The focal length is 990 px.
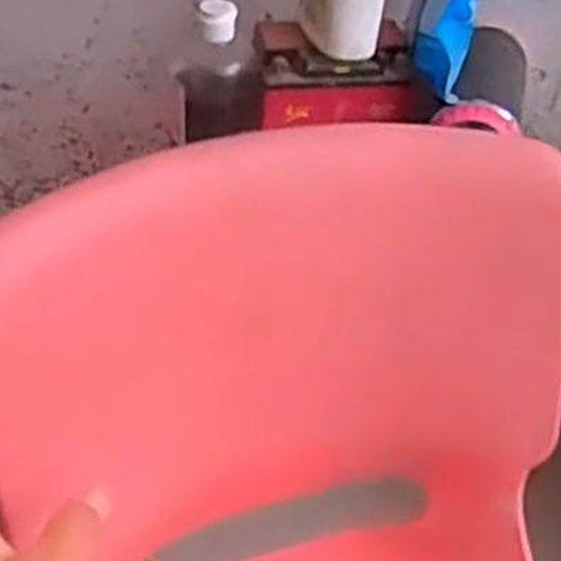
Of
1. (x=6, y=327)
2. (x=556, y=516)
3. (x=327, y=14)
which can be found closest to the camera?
(x=6, y=327)

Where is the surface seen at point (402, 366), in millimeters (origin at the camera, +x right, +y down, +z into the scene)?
(67, 48, 545)

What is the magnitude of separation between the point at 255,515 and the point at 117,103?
2.077 feet

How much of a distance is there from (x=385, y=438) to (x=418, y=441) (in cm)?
2.0

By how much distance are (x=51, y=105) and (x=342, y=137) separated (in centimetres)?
69.7

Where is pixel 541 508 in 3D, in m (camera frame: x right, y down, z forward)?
(0.277, 0.241, 1.036)

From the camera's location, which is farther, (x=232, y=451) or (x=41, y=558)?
(x=232, y=451)

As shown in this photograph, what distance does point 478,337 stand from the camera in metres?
0.535

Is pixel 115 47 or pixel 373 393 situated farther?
pixel 115 47

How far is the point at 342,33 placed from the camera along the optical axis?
0.805 meters

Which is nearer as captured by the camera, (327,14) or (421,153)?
(421,153)

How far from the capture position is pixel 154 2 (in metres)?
1.012

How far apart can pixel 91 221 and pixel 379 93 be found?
18.15 inches

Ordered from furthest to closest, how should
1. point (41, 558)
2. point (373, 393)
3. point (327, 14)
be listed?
point (327, 14), point (373, 393), point (41, 558)

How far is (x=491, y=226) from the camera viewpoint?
1.666 feet

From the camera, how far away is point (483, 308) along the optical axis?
0.528 metres

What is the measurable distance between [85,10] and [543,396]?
693mm

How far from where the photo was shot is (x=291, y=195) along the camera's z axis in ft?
1.621

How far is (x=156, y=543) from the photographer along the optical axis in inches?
21.38

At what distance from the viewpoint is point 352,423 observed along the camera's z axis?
1.837ft

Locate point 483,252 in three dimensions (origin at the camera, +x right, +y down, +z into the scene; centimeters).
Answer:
(10.6, -1.5, 51.4)

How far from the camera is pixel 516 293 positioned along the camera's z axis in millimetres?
522

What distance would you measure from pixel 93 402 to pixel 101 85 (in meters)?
0.668
